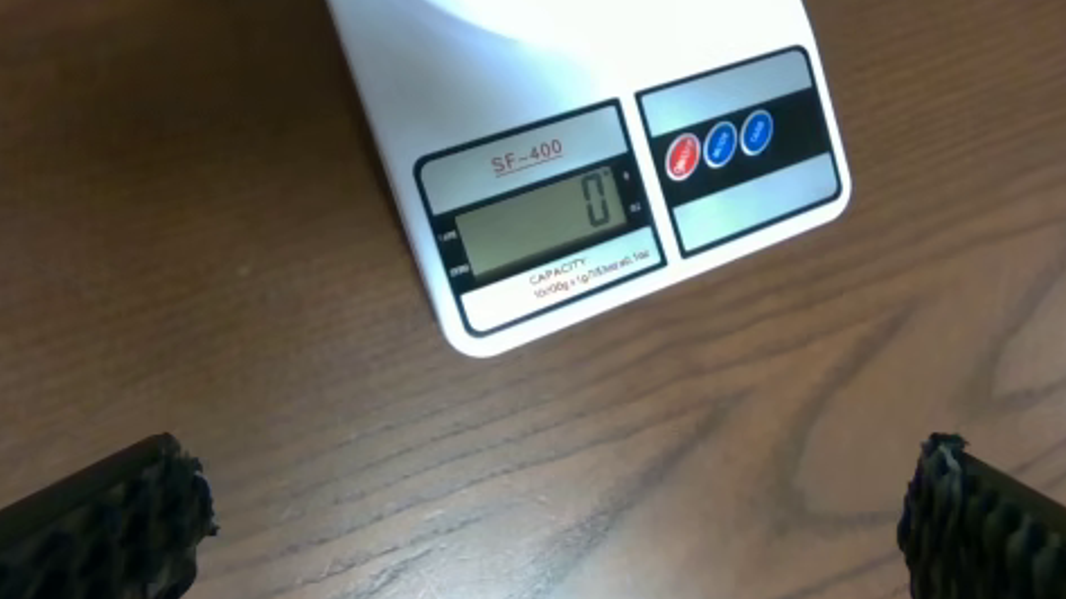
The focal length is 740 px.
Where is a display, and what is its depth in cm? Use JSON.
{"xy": [562, 212], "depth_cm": 22.3}
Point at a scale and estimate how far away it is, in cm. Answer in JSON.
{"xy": [591, 84], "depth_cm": 22.5}
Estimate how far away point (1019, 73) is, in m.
0.307
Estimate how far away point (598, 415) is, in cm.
23.9
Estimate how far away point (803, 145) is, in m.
0.251
